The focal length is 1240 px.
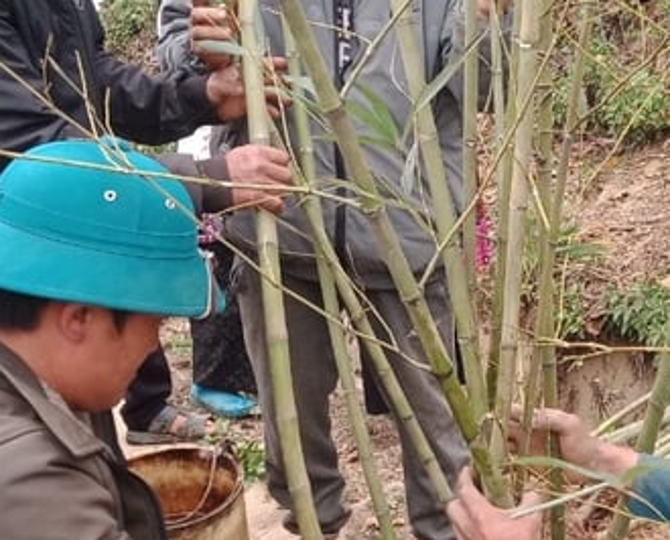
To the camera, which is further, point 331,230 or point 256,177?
point 331,230

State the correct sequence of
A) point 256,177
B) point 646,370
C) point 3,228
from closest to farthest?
point 3,228, point 256,177, point 646,370

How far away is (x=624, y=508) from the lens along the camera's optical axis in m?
1.79

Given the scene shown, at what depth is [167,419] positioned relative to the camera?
4074 millimetres

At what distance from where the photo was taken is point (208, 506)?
2.79m

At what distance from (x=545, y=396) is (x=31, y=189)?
0.93m

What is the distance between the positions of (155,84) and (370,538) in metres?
1.43

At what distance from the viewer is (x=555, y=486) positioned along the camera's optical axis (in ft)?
6.78

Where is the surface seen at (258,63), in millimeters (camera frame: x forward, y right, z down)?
(1839, -109, -298)

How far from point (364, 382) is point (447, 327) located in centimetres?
55

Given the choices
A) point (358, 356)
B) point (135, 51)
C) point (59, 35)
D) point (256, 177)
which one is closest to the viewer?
point (256, 177)

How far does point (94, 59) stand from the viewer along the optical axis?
2.59 m

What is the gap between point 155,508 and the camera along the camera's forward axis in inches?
70.0

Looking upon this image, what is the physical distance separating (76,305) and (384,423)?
267cm

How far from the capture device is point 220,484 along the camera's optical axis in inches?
110

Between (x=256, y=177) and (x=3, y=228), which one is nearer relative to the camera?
(x=3, y=228)

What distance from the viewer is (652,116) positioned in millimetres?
5428

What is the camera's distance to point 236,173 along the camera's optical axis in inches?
78.9

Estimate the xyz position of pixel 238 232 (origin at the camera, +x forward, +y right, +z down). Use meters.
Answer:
(2.62, -0.20, -0.08)

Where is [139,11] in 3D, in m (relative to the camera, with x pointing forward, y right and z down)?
(9.37, -1.43, -1.89)

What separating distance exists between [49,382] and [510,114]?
2.36 ft

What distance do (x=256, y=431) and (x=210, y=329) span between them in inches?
15.2
